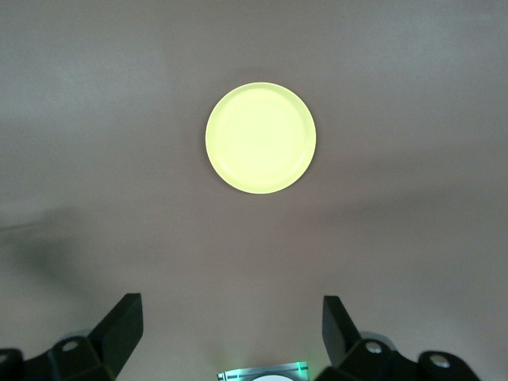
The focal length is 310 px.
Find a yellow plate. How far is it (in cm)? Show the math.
Position in the image: (259, 139)
Edges: (260, 82), (260, 193)
Apparent span = 193 - 82 = 111 px
True span ≈ 18.4 cm
Depth = focal length * true span / apparent span = 310 * 18.4 / 111 = 51.4 cm
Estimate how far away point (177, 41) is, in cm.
48.3
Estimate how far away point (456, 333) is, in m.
0.64
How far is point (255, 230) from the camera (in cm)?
56.9
